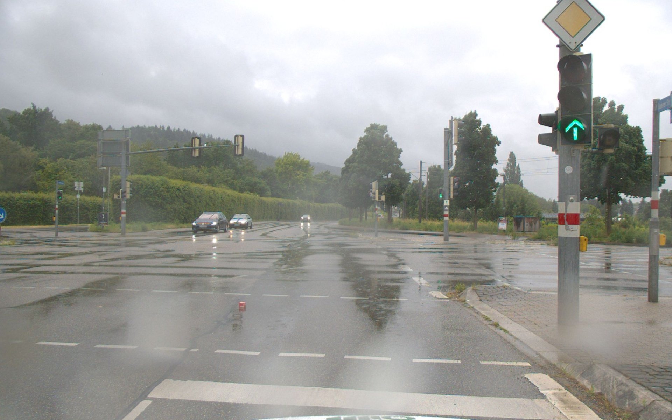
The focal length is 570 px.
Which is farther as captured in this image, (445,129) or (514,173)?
(445,129)

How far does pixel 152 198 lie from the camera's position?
48.4m

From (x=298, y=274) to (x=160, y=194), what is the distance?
126ft

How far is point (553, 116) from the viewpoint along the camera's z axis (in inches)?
308

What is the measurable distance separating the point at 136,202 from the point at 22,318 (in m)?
42.0

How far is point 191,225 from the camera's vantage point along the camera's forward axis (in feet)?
162

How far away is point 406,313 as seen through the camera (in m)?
8.37

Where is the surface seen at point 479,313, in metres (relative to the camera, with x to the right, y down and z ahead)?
(2.09, 1.54, 8.56)

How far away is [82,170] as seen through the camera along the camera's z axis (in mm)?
78969

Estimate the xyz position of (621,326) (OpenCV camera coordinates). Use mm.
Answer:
(3728, 1513, 7512)

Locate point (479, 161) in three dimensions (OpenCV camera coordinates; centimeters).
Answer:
(1143, -355, 4674)

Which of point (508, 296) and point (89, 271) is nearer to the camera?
point (508, 296)

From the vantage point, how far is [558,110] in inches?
309

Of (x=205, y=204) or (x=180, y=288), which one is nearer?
(x=180, y=288)

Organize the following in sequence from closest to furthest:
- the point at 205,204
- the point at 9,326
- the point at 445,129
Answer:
1. the point at 9,326
2. the point at 445,129
3. the point at 205,204

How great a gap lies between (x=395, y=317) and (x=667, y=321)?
151 inches

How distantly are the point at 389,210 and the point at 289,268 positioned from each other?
135 feet

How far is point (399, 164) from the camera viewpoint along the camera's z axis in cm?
5495

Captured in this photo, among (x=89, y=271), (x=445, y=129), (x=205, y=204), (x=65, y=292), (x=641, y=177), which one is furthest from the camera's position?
(x=205, y=204)

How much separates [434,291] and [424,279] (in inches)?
76.2

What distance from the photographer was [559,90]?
7651mm

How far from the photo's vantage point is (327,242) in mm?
27600

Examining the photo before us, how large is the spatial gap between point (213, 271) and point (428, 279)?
5122 mm
